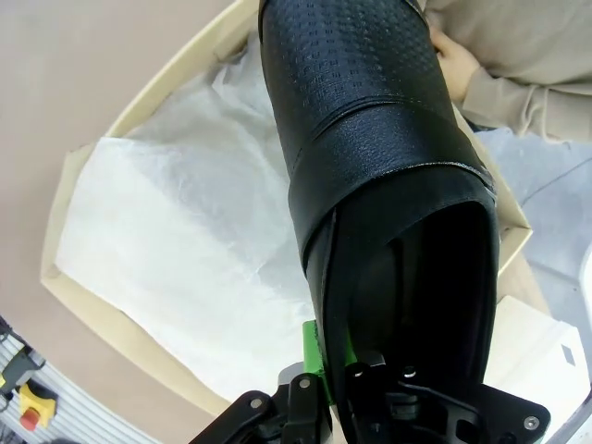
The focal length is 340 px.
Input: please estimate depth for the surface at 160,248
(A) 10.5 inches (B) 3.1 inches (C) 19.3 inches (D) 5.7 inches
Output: (A) 10.5 inches
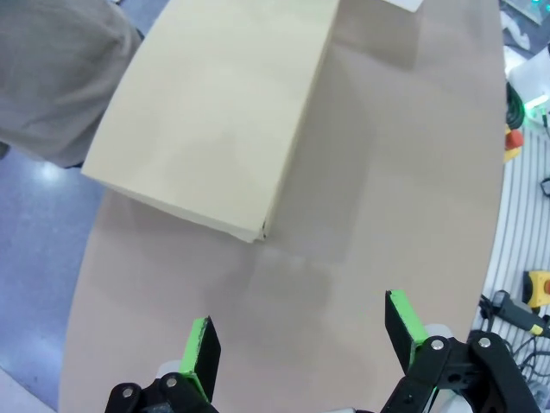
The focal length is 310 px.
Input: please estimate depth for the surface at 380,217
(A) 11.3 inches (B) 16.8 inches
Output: (B) 16.8 inches
